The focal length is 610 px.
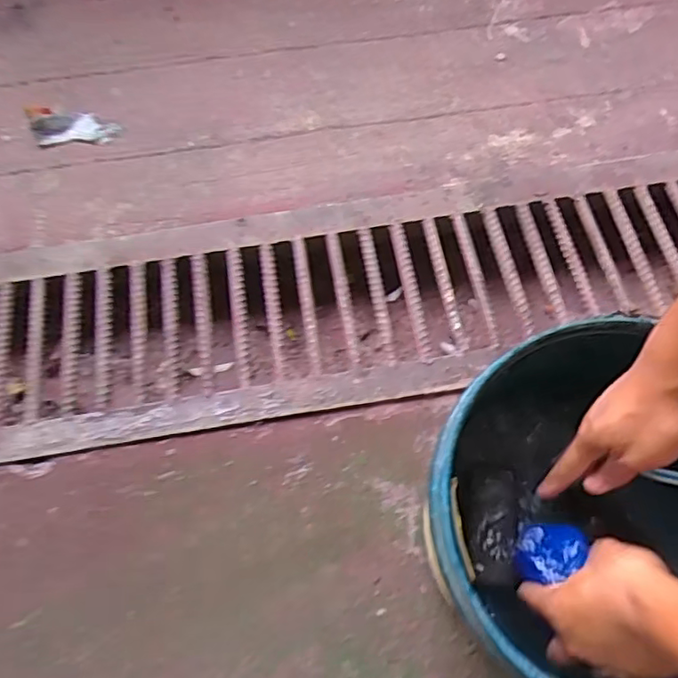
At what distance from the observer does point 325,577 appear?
0.734m

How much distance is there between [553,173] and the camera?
95.3 cm

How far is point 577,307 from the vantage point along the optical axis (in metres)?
1.003

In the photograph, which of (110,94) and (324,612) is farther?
(110,94)

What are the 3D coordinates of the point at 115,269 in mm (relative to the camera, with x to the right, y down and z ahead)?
(-344, -107, 940)

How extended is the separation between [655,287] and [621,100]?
0.316 metres

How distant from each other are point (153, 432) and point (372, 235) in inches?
16.77

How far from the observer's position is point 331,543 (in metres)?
0.749

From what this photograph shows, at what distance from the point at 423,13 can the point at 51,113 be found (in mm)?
697

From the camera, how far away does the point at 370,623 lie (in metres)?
0.720

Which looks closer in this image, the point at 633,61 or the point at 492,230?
the point at 492,230

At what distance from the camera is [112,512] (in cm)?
76.9

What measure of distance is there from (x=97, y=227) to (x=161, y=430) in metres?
0.369

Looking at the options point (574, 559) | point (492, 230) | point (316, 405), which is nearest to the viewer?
point (574, 559)

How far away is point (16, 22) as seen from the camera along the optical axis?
3.984 ft

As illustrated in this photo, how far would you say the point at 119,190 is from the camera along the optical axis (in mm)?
997

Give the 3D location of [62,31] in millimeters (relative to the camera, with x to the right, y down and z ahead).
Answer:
(-545, -606, 1207)

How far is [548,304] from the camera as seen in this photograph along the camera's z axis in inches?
39.23

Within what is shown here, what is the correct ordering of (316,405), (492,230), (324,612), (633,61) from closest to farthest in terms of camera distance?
(324,612) → (316,405) → (492,230) → (633,61)

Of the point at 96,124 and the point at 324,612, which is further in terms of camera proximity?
the point at 96,124

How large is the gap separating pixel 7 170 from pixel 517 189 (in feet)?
2.776

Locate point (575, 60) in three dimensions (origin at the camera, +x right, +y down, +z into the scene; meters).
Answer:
(0.408, -0.480, 1.056)

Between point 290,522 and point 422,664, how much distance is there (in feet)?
0.726
